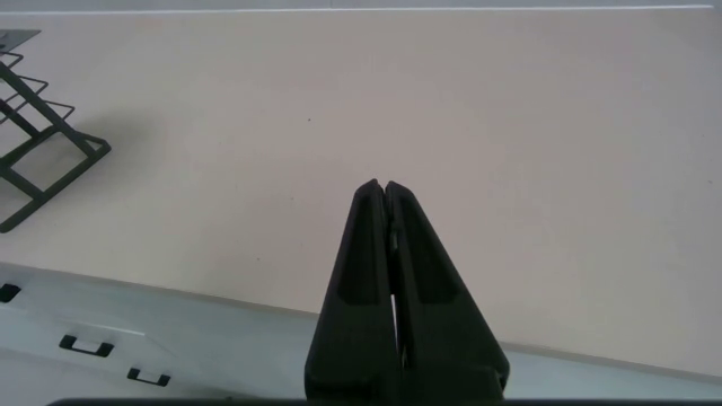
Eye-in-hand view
**Do you think the rack located at 35,147 or point 319,20 is closer to the camera? Reply in plain English.**
Weighing the rack located at 35,147 against point 319,20 for camera distance, the nearer is the rack located at 35,147.

**Point 283,117 — depth? Reply in plain English.**
The distance from the camera to point 283,117 is 18.7 in.

**For this photo, is point 227,300 or point 694,37 closer to the camera? Reply in plain English.**
Of point 227,300 and point 694,37, the camera is closer to point 227,300.

**Report the depth value at point 683,169. Reply in plain English.**
Point 683,169 is at a depth of 14.5 in.

**Give me the range from the camera to point 481,111. Reply in plain English.**
Relative to the camera, point 481,111 sits at a depth of 17.7 in.

**For the log: distance between the rack located at 35,147 and point 108,134? Reply in plain English.**
The actual distance between the rack located at 35,147 and point 108,134 is close to 4.0 in.

